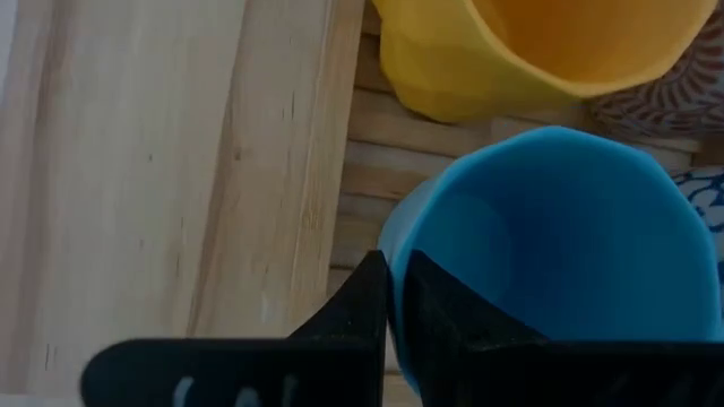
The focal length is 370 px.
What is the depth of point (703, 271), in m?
0.095
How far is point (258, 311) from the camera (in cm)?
18.3
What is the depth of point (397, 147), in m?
0.191
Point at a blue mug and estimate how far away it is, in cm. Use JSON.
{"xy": [557, 221], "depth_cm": 13.4}
